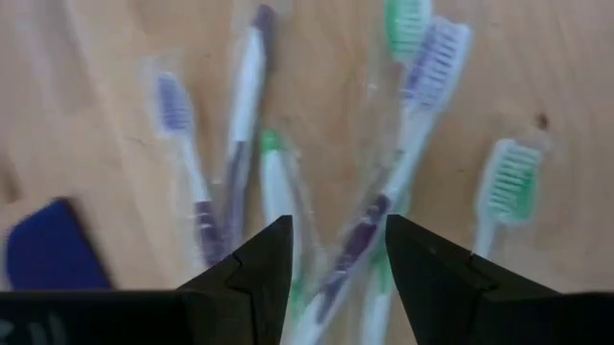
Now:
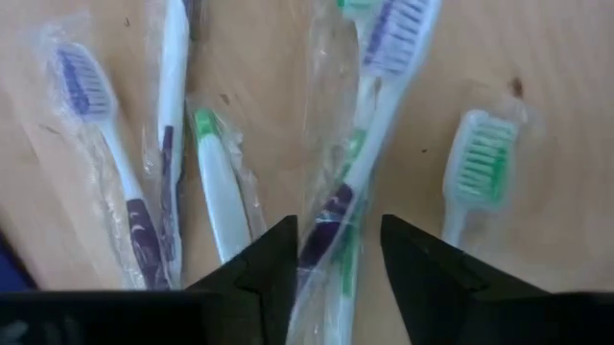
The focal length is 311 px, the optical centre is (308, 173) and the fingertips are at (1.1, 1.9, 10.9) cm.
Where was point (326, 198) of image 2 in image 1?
[364, 207]
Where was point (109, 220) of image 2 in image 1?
[183, 220]
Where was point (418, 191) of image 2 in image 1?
[453, 205]
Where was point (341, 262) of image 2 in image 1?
[380, 264]
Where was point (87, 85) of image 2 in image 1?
[177, 106]
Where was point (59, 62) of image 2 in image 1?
[158, 87]
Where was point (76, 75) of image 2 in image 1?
[169, 98]
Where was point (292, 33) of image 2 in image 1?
[348, 68]
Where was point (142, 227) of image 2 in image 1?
[210, 226]
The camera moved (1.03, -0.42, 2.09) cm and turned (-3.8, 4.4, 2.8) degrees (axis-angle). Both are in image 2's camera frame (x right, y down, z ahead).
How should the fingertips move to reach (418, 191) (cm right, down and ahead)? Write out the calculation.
Same point in image 1: (453, 205)
Lens distortion: small
With the camera's turn undone = (453, 205) rotated by (3.8, -4.4, -2.8) degrees = (425, 177)
Disparity in y = 177 − 191 = -14 px
Pixels from centre = 177 − 173 = 4 px
Depth = (focal length × move down − pixels from centre × move ahead) ÷ disparity = (311 × (-0.42) − 4 × 2.09) ÷ (-14) = (-130.62 − 8.36) ÷ (-14) = -138.98 ÷ (-14) = 9.9 cm
Right of the camera = (x − centre x) × depth ÷ focal length = (418 − 308) × 9.9 ÷ 311 = 3.5 cm
Down from the camera = (y − centre y) × depth ÷ focal length = (191 − 173) × 9.9 ÷ 311 = 0.6 cm
Offset = (right, down, depth) − fingertips = (3.5, 0.6, 9.9) − (1.1, 1.9, 10.9) = (2.4, -1.3, -1.0) cm
Would closing now pinch that exact spot? maybe
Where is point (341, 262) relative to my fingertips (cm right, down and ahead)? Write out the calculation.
Same point in image 1: (380, 264)
Lens distortion: small
With the camera's turn undone = (380, 264) rotated by (3.8, -4.4, -2.8) degrees = (358, 238)
Disparity in y = 238 − 262 = -24 px
Pixels from centre = 238 − 173 = 65 px
Depth = (focal length × move down − pixels from centre × move ahead) ÷ disparity = (311 × (-0.42) − 65 × 2.09) ÷ (-24) = (-130.62 − 135.85) ÷ (-24) = -266.47 ÷ (-24) = 11.1 cm
Right of the camera = (x − centre x) × depth ÷ focal length = (341 − 308) × 11.1 ÷ 311 = 1.2 cm
Down from the camera = (y − centre y) × depth ÷ focal length = (262 − 173) × 11.1 ÷ 311 = 3.2 cm
Offset = (right, down, depth) − fingertips = (1.2, 3.2, 11.1) − (1.1, 1.9, 10.9) = (0.1, 1.3, 0.2) cm
Would closing now pinch that exact spot? maybe
